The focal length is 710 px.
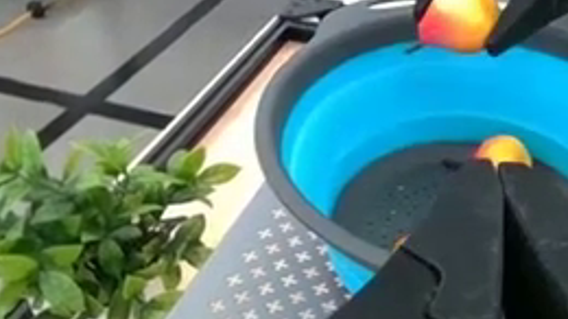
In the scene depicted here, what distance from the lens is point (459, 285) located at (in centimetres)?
6.7

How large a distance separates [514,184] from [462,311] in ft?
0.11

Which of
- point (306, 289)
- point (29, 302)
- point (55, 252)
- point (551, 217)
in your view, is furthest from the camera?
point (29, 302)

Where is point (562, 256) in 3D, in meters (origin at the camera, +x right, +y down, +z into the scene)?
(0.029, 0.010, 0.071)

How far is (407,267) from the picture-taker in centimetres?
7.2

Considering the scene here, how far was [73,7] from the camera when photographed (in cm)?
277.1

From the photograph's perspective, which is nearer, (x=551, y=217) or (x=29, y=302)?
(x=551, y=217)

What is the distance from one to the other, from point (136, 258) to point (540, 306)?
0.39 metres

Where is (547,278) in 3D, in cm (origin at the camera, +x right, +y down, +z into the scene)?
(2.7, 1.3, 7.1)

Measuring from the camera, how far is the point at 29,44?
2565mm

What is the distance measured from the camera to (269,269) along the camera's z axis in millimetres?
354

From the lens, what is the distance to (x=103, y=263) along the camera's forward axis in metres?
0.44

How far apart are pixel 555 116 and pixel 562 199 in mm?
300

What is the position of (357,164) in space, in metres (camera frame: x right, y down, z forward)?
(0.040, 0.003, 0.381)

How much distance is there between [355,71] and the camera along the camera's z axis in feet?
1.22

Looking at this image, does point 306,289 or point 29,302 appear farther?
point 29,302

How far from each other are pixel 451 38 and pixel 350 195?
118 millimetres

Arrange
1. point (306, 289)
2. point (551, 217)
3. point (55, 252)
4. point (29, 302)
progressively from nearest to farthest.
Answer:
point (551, 217) < point (306, 289) < point (55, 252) < point (29, 302)

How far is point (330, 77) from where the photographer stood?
36.3cm

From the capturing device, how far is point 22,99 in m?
2.31

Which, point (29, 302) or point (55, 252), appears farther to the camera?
point (29, 302)

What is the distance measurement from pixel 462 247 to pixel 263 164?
21.1cm
